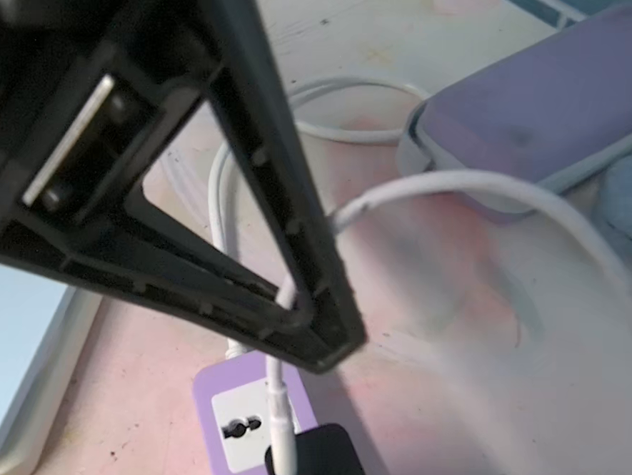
Input: How far away from the viewer does the spot at <560, 389> sit (inches)?
Output: 9.9 inches
Input: What is the distance between the camera and the spot at <567, 180> (inches)?
Output: 11.4 inches
Input: Distance between the spot at <498, 449> and the spot at <567, 180> please
[inches]
Output: 5.4 inches
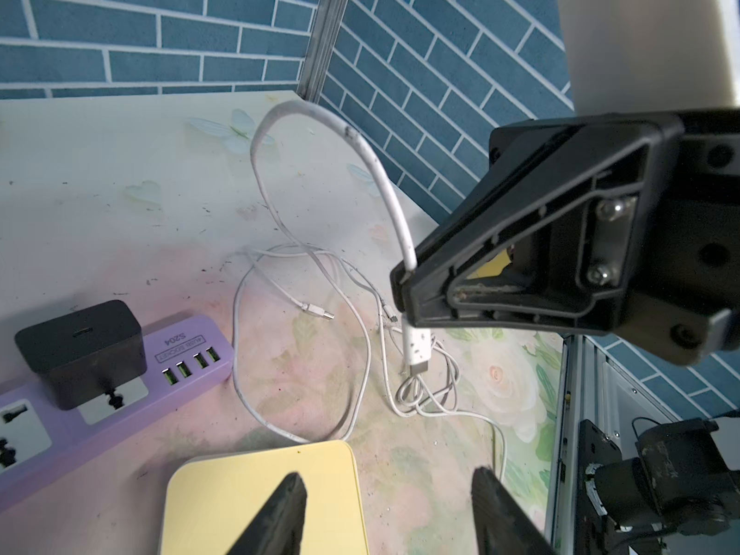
Input: How far away from the viewer does the spot at <545, 77> sit (inches)?
Output: 18.5 inches
Input: What is the distance between the camera and the spot at <342, 363> (inches)?
Output: 12.9 inches
Input: Distance between the spot at <518, 91> and the spot at <655, 511> please
[inches]
Output: 21.7 inches
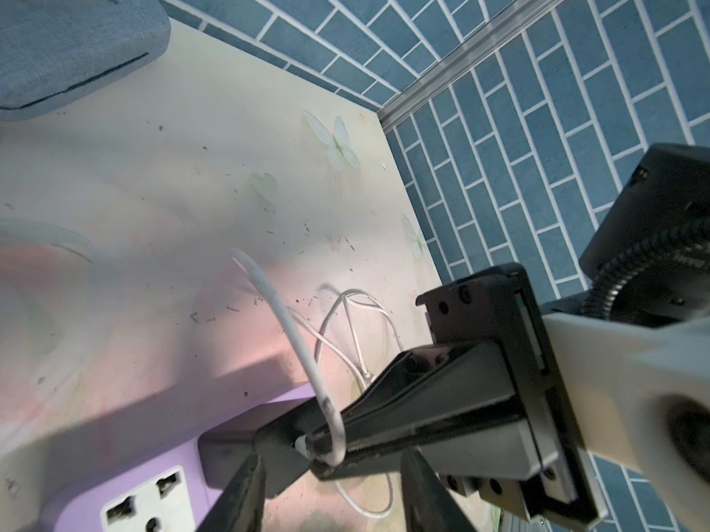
Input: How far away from the viewer does the spot at <43, 347> sit (inches)?
Output: 5.1 inches
Input: What is the distance between the camera and the spot at <61, 67> (inches)?
Output: 6.1 inches
Input: Distance between the spot at <43, 347> and the spot at <61, 67> please
[inches]
Output: 5.5 inches
